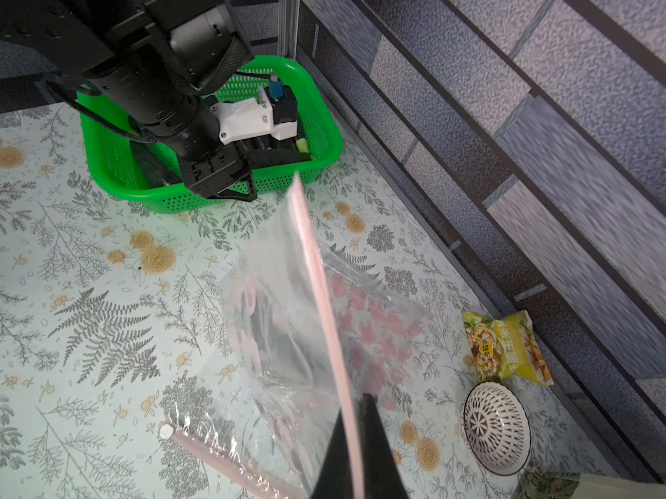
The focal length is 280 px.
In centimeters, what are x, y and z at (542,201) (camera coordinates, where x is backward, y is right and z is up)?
(-42.5, 33.9, 7.2)

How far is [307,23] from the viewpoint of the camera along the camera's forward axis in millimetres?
675

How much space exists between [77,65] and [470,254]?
0.613 metres

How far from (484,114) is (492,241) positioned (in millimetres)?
220

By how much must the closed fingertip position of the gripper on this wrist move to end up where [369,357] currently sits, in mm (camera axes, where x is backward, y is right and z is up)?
(-368, 55, -117)

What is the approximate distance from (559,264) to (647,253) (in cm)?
10.9

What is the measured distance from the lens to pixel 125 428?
0.370 meters

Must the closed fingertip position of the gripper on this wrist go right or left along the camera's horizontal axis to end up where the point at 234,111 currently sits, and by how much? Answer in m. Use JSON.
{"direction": "left", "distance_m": 0.116}

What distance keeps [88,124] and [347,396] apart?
0.536 meters

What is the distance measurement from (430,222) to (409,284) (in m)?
0.173

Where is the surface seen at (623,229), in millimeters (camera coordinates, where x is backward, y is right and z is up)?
(-357, 405, 26)

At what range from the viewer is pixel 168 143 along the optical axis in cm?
29.3

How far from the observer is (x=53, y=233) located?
1.481 feet

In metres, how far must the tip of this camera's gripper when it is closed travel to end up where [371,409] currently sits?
0.011

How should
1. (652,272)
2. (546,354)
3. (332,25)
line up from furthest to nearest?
(332,25) > (546,354) > (652,272)

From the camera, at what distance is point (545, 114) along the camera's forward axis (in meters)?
0.375

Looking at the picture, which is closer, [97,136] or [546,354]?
[97,136]

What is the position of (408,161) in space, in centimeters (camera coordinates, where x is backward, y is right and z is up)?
(-60.9, 17.0, 18.0)

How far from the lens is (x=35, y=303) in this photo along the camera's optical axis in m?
0.410

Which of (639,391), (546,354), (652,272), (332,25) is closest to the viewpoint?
(652,272)

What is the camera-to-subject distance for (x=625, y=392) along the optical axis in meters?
0.434

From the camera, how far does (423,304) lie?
0.522 m

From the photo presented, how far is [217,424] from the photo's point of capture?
0.388 metres

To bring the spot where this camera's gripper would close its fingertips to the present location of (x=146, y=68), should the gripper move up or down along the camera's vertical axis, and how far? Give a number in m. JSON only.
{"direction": "up", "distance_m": 0.183}

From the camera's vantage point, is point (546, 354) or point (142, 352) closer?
point (142, 352)

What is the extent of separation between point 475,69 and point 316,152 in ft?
0.992
